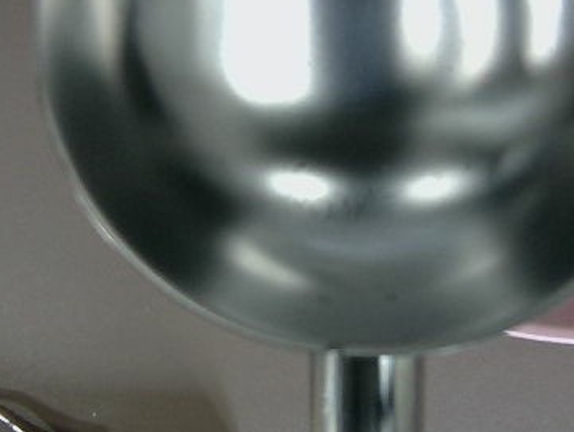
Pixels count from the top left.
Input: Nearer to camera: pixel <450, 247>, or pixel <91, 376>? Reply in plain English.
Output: Pixel <450, 247> sits closer.
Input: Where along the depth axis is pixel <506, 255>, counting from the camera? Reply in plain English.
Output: The camera is 4.3in from pixel <506, 255>.
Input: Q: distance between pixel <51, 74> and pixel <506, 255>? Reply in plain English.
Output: approx 2.9in
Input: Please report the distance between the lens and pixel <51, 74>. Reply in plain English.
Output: I'd estimate 4.5in.
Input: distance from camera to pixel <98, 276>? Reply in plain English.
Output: The camera is 10.9in from pixel <98, 276>.
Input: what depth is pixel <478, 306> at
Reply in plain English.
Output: Somewhere near 4.4in.
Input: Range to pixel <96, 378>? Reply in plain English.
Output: Around 11.1in.
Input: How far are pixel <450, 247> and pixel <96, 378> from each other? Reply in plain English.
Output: It's about 8.0in.
